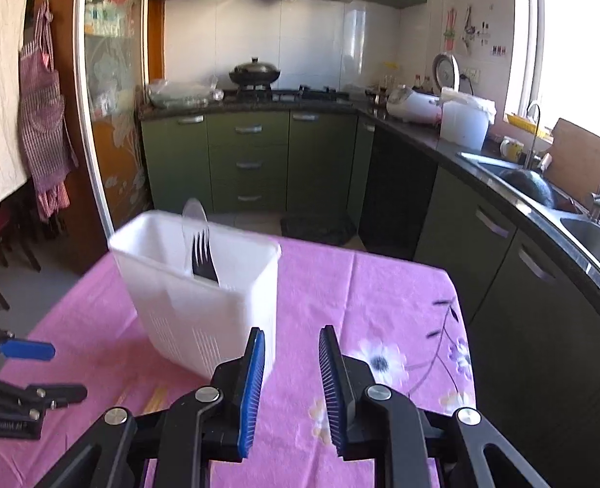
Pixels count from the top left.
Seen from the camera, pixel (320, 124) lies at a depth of 1.64 metres.
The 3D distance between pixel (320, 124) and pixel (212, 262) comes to 1.58 metres.
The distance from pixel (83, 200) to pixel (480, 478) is 1.52 metres.
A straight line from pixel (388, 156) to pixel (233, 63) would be 1.35 metres long.
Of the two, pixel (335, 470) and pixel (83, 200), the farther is pixel (83, 200).
